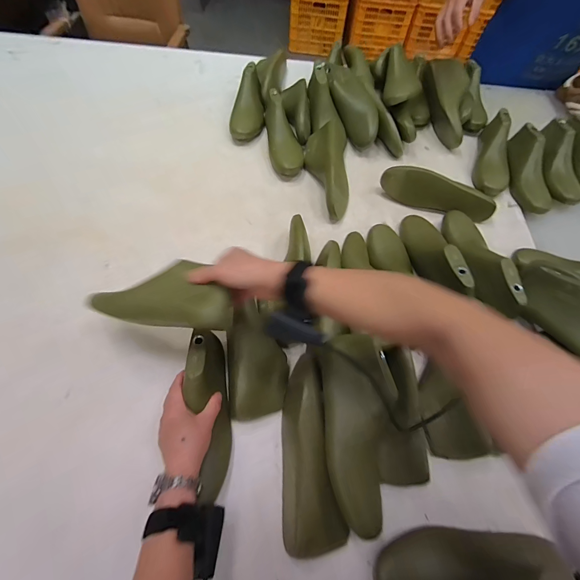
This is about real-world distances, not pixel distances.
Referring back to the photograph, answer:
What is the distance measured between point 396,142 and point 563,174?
1.311ft

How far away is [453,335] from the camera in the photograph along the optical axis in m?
0.256

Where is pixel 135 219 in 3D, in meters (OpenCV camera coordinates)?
(-0.332, -0.151, 0.677)

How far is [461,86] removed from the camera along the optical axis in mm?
812

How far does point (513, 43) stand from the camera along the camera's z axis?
0.953 metres

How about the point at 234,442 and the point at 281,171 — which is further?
the point at 281,171

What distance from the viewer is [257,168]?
0.760 meters

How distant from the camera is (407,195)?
697mm

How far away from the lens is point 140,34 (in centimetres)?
147.1

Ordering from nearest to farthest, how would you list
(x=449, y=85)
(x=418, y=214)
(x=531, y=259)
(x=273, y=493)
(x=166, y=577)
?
(x=166, y=577)
(x=273, y=493)
(x=531, y=259)
(x=418, y=214)
(x=449, y=85)

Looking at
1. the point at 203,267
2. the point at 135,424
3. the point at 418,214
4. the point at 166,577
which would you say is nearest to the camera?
the point at 166,577

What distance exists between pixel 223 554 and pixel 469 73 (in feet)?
3.862

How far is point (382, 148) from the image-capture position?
0.804 m

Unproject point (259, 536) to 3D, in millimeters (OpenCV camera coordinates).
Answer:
(-41, 330, 421)

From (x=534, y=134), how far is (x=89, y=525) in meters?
1.130

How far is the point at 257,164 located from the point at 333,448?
639 mm

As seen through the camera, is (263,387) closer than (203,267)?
No

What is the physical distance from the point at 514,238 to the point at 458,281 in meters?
0.297

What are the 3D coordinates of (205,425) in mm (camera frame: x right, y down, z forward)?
(-111, 179, 414)

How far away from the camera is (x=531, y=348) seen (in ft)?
0.757

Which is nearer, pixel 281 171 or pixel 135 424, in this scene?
pixel 135 424

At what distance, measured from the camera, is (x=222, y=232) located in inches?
25.00

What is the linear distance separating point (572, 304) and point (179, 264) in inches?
23.71
